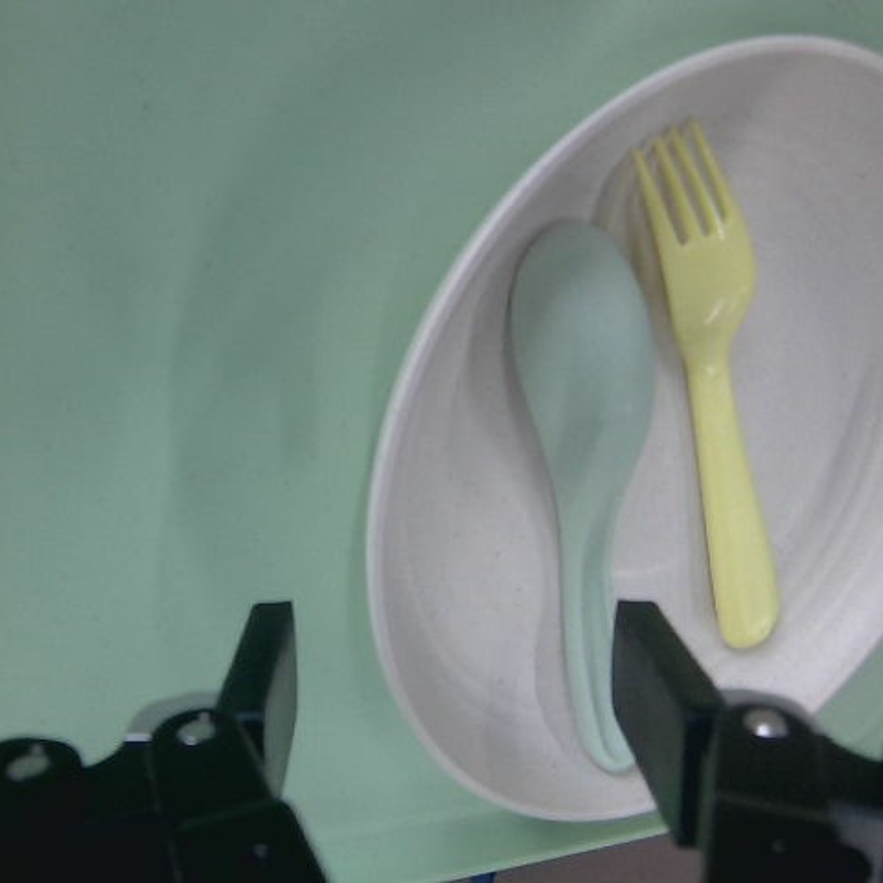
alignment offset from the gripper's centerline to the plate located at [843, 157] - 99 millimeters right, then 95 millimeters up
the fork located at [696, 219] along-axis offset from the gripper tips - 54 millimeters
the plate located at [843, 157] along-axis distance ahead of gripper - 78 millimeters
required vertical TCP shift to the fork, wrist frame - 79 millimeters up
